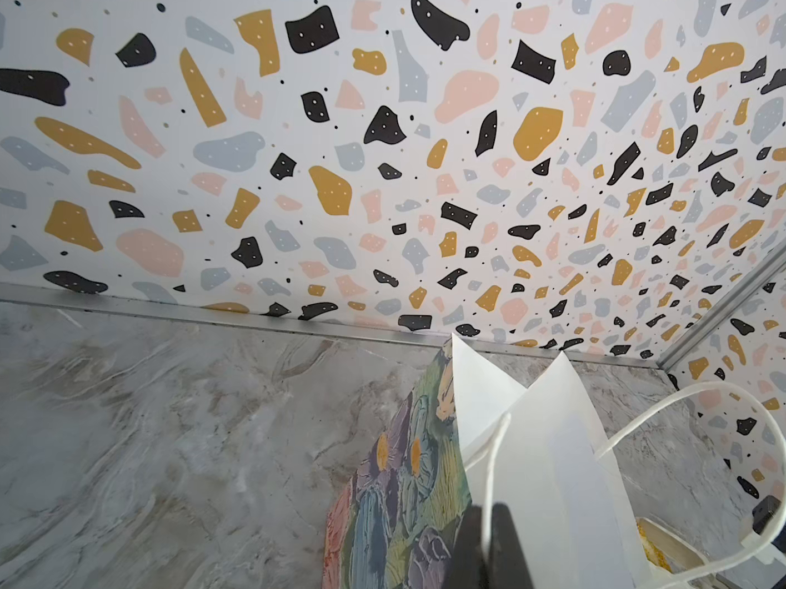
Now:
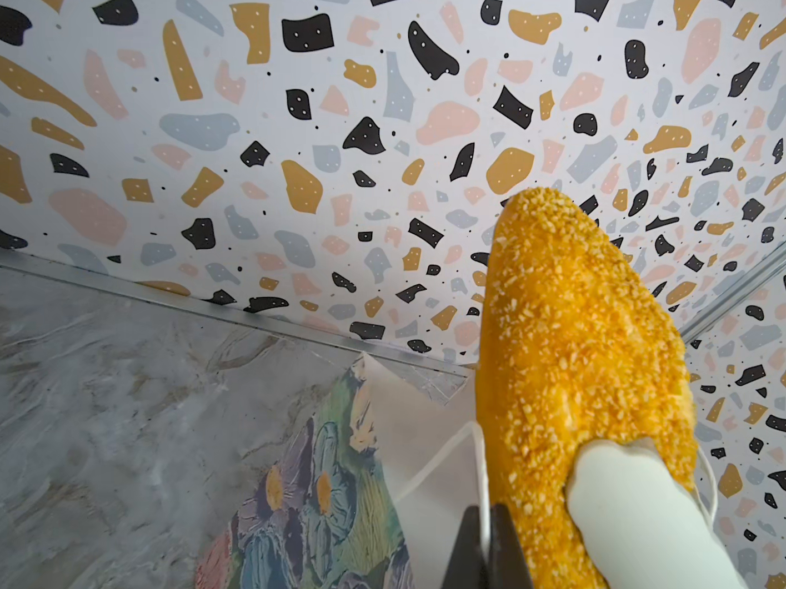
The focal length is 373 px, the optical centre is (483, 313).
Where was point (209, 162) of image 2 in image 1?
[243, 182]
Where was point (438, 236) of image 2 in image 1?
[472, 217]
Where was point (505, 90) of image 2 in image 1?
[522, 44]
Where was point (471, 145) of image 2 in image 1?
[493, 113]
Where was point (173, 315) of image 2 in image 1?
[237, 333]
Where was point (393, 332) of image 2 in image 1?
[440, 320]
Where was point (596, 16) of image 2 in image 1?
out of view
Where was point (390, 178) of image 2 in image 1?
[415, 165]
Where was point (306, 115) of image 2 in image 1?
[324, 116]
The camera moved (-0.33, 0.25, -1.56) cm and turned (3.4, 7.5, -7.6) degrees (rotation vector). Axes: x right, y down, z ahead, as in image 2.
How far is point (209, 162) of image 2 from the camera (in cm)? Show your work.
In image 1: (243, 182)
Lens distortion: small, but non-square pixels can throw off triangulation
Depth ≈ 35.9 cm
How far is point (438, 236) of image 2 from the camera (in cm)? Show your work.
In image 1: (472, 217)
Lens distortion: small
Without the rotation = (472, 217) rotated by (-3.4, -7.5, 7.6) degrees = (435, 236)
Disparity in x = 435 - 438 = -3 px, too small to triangulate
Depth ≈ 50.5 cm
